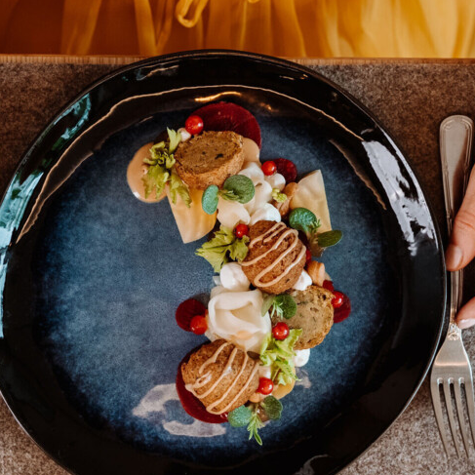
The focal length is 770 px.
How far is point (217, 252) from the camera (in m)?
0.44
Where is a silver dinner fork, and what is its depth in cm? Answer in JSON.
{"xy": [454, 349], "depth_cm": 45.7}
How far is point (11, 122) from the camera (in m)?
0.45
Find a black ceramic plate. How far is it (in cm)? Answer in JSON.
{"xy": [139, 270], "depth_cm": 44.0}
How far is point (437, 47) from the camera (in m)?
0.51
